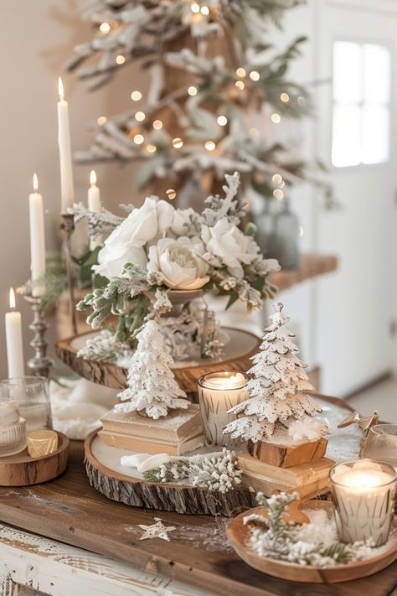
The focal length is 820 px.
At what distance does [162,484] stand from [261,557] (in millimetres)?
227

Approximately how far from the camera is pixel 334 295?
3.87 metres

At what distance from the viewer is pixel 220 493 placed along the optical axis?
1.10 metres

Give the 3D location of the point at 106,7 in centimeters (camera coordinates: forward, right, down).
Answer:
(232, -26, -83)

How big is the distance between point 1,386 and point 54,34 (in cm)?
135

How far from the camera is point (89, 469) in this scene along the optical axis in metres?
1.21

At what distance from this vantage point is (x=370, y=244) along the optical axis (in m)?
4.15

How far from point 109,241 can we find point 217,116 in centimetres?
140

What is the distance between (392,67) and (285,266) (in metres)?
1.81

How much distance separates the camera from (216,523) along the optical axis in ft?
3.58

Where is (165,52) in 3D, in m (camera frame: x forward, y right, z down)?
(2.54, -0.10, -0.76)

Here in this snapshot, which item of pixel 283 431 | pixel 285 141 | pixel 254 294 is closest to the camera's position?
pixel 283 431

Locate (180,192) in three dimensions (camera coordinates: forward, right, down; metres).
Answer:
(2.59, -0.06, -0.33)

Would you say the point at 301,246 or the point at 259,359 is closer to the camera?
the point at 259,359

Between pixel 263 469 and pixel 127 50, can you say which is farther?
pixel 127 50

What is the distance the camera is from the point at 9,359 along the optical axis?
1447 millimetres

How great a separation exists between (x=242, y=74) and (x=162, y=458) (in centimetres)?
157

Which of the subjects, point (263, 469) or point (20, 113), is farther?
point (20, 113)

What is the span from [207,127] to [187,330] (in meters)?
1.19

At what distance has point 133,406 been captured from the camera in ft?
3.96

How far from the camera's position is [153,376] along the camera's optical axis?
1178mm

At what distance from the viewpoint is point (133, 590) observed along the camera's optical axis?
3.35 feet

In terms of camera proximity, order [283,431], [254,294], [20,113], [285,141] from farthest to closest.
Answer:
1. [285,141]
2. [20,113]
3. [254,294]
4. [283,431]
